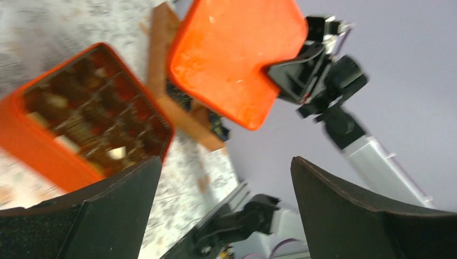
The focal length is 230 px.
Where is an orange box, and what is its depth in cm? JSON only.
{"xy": [32, 156], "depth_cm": 22.6}
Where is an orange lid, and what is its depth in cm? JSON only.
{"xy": [232, 60], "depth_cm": 27.5}
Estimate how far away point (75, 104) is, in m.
0.284
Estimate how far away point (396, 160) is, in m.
0.694
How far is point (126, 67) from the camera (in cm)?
35.6
